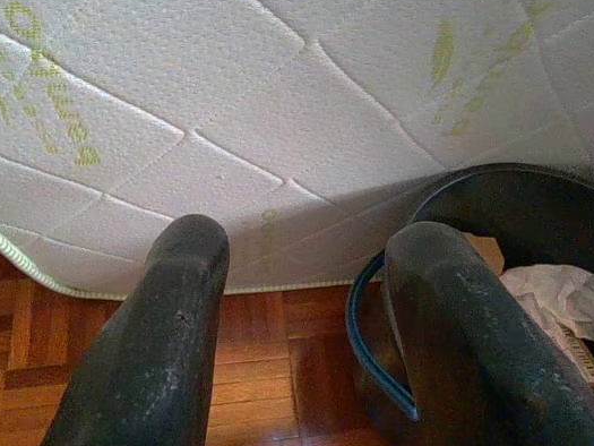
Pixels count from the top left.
What's the camera's distance to point (5, 416)?
a: 177.6 centimetres
b: 122.4 centimetres
c: 84.3 centimetres
d: 58.1 centimetres
d

Estimate depth: point (165, 173).
a: 20.8 centimetres
b: 66.2 centimetres
c: 37.1 centimetres
d: 118.0 centimetres
c

What's the camera's distance to point (315, 177)?
a: 41.4 centimetres
b: 24.6 centimetres
a

How far does point (310, 209) lie from the point of view of this shot?
a: 47.0 centimetres
b: 16.7 centimetres
c: 33.3 centimetres
d: 23.6 centimetres
a

